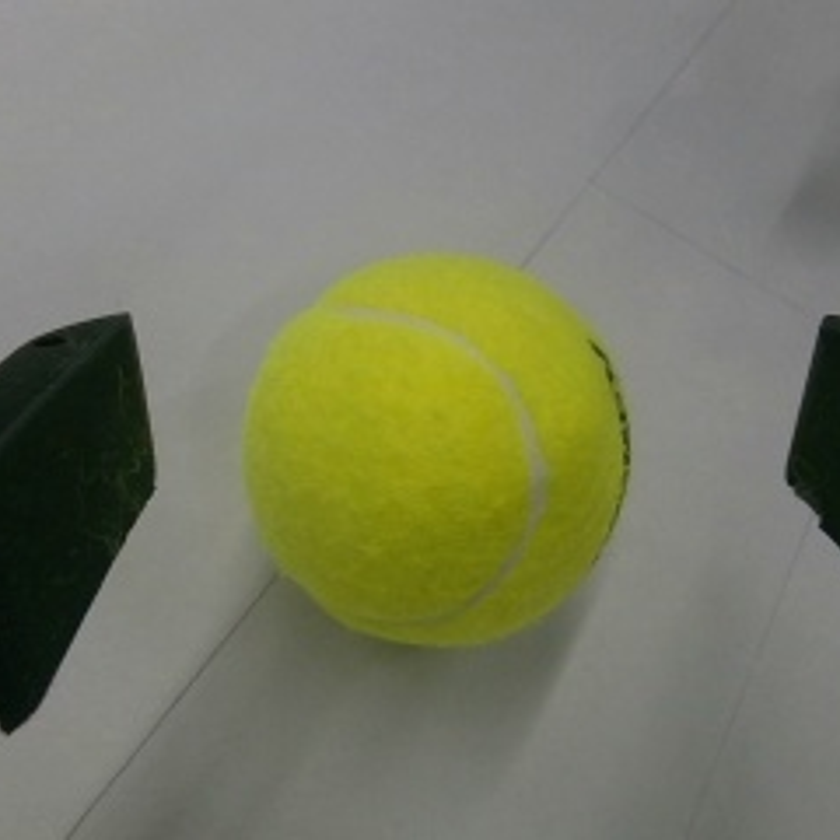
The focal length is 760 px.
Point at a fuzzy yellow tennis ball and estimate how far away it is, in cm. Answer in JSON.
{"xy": [435, 449], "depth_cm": 10.2}
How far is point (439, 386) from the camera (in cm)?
10.3
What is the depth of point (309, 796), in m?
0.13
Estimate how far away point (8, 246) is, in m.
0.17
